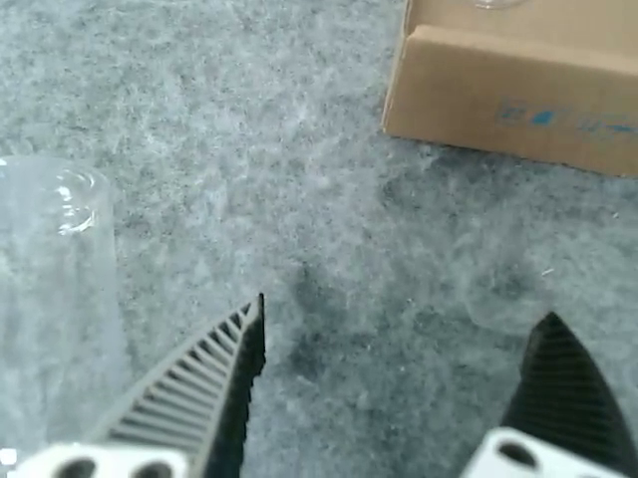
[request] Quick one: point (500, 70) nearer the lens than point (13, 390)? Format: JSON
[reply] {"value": true}
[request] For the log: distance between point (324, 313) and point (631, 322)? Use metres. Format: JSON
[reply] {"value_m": 0.094}
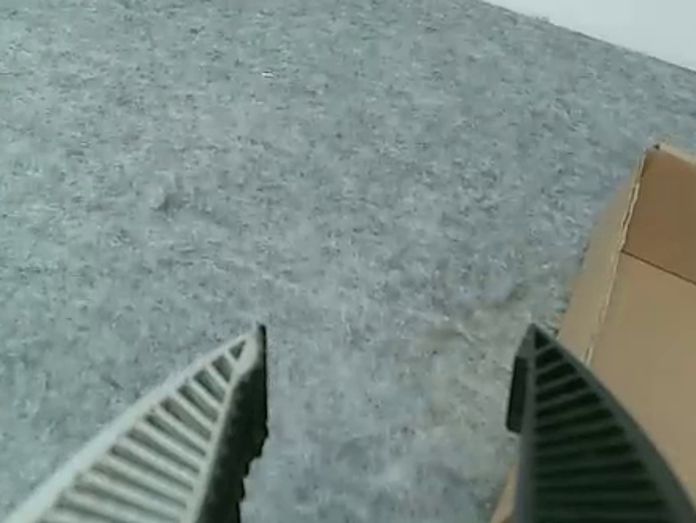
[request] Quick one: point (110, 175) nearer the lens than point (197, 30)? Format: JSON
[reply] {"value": true}
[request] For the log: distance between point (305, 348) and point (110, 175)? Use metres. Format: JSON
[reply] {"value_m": 0.116}
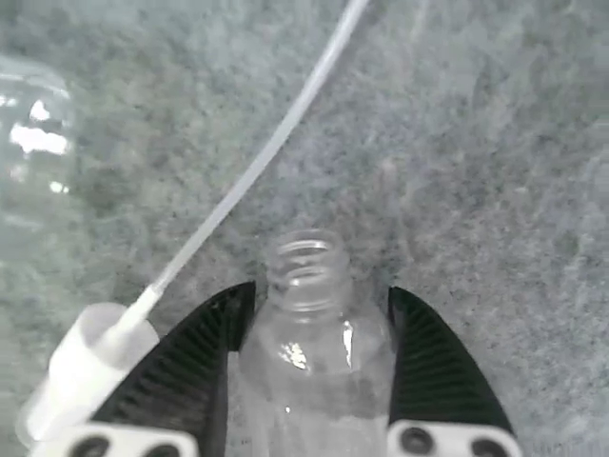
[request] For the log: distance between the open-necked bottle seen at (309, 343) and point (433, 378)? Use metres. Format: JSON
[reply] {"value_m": 0.037}
